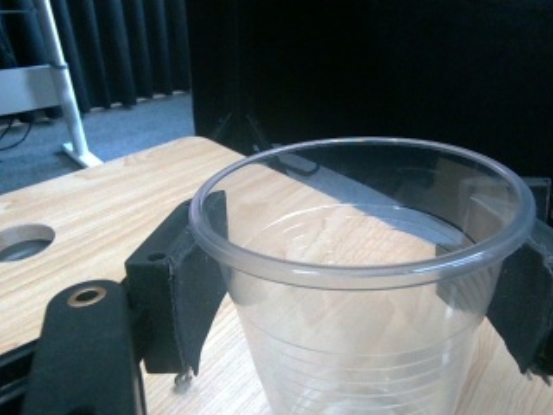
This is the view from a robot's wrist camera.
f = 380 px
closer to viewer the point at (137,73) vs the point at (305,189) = The point at (305,189)
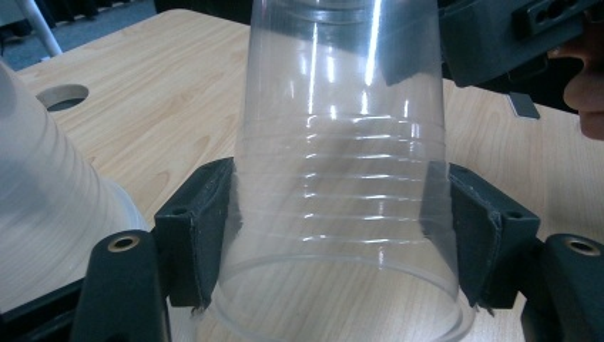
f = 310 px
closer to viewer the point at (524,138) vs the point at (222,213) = The point at (222,213)
